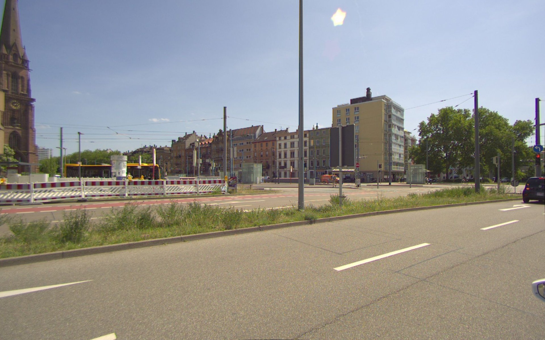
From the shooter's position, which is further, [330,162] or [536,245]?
[330,162]

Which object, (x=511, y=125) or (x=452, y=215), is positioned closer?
(x=452, y=215)

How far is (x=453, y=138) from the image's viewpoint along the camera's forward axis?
243 feet

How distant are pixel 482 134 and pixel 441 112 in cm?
1201

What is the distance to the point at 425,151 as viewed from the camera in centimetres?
7355

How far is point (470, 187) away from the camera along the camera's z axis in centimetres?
2067

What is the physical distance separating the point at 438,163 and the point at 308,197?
66724 mm

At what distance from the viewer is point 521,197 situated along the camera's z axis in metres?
16.2

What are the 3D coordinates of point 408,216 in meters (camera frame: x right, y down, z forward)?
(4.47, 1.43, 9.30)

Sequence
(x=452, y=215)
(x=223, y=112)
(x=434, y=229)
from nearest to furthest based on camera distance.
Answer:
(x=434, y=229) < (x=452, y=215) < (x=223, y=112)

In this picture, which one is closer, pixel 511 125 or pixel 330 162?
pixel 330 162

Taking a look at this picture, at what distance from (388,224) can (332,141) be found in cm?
469

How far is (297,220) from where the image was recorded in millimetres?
7883

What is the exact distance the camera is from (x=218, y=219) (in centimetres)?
806

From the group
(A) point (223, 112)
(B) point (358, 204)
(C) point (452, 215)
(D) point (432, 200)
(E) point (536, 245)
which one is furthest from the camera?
(A) point (223, 112)

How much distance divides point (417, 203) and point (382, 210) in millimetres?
3020

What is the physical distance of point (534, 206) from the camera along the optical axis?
13077mm

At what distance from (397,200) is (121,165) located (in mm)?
19491

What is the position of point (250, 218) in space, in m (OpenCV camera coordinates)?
(-0.64, 1.20, 7.49)

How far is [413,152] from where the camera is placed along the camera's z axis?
259ft

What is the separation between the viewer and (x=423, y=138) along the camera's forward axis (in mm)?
78952

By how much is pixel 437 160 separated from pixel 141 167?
69.0m

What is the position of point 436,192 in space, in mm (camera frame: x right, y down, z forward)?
(10468, 1263, 18042)
